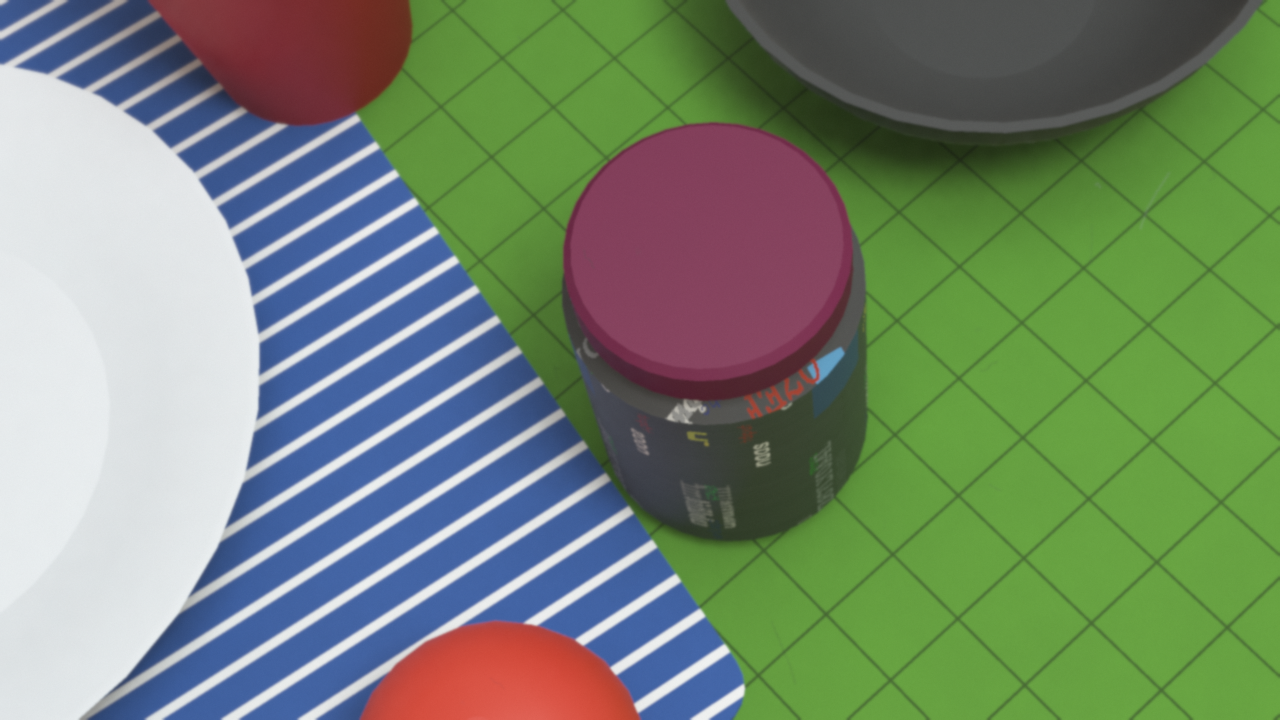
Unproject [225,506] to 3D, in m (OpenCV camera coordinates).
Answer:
(-0.106, 0.038, 0.533)

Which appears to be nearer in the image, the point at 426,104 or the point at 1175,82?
the point at 1175,82

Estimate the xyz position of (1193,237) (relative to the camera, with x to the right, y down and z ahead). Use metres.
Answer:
(0.150, -0.033, 0.564)

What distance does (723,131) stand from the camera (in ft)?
1.546

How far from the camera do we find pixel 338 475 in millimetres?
560

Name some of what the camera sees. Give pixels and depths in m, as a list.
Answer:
- jar (720, 328): 0.451 m

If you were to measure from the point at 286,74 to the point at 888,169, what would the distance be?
0.555 ft

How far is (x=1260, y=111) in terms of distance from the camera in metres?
0.577

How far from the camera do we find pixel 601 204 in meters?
0.467

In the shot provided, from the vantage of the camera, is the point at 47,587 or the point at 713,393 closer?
the point at 713,393

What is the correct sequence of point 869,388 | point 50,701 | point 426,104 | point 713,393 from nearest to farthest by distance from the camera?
point 713,393 < point 50,701 < point 869,388 < point 426,104

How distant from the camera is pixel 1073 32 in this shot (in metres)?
0.589

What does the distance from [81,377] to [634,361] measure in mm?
197

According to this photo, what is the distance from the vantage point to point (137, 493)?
21.80 inches

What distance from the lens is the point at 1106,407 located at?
546 mm

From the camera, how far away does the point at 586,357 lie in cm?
47.3

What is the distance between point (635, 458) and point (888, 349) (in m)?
0.092

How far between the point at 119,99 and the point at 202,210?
0.068m
